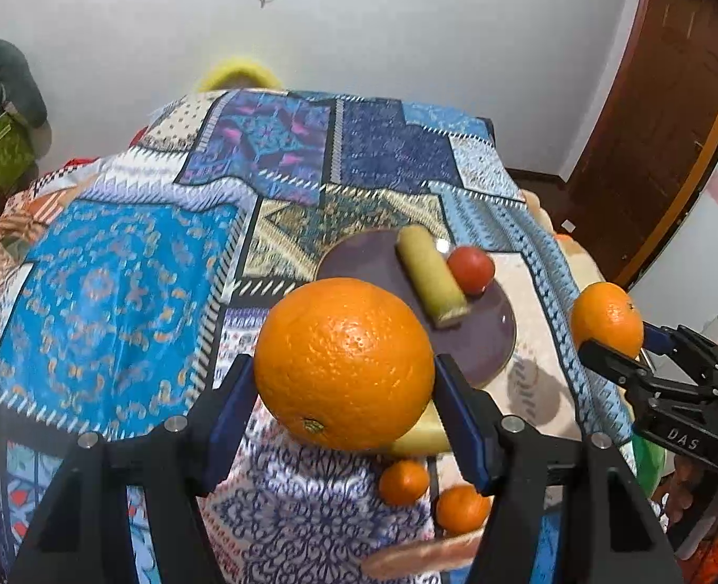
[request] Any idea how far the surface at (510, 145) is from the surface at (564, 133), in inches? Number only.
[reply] 19.0
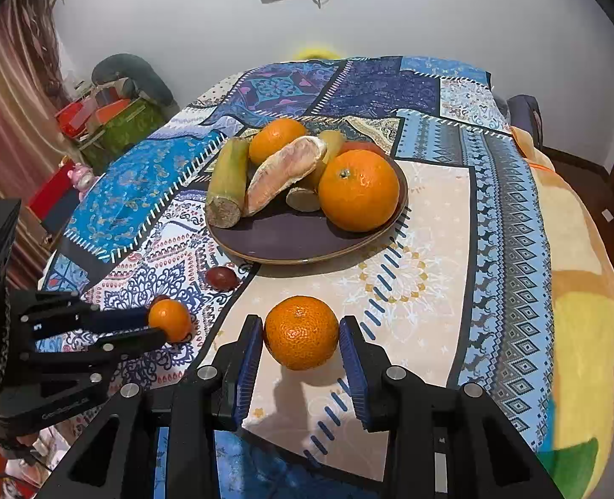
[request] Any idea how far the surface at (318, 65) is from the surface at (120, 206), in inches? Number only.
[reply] 19.1
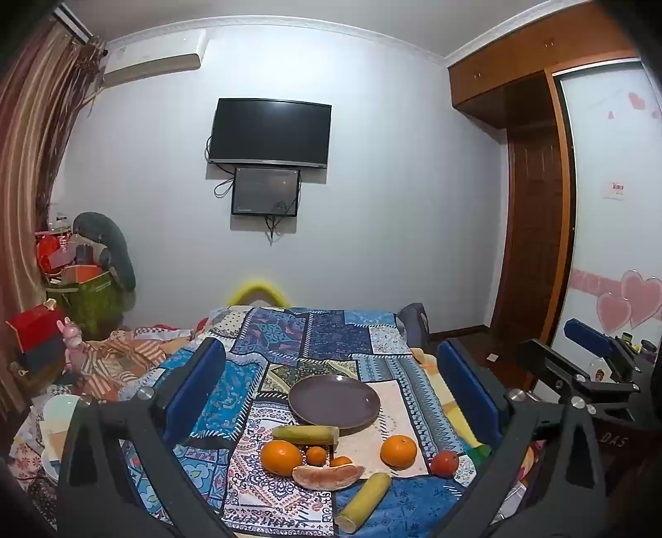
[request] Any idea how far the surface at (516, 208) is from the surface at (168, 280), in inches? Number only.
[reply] 109.5
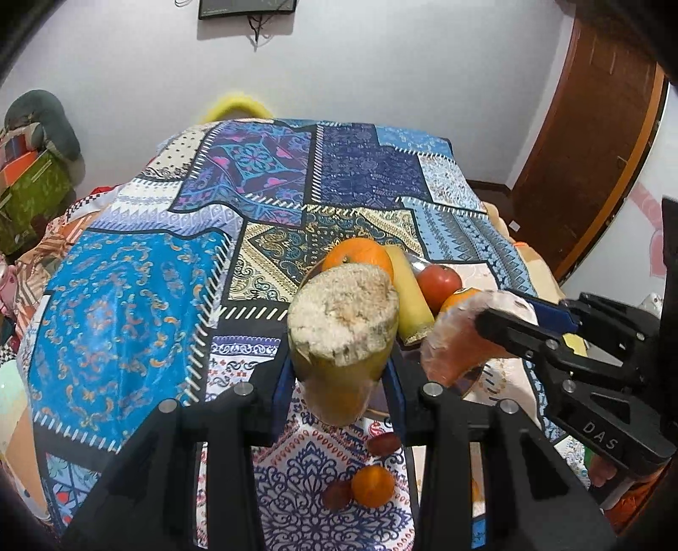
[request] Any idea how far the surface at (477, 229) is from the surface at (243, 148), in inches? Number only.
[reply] 16.3
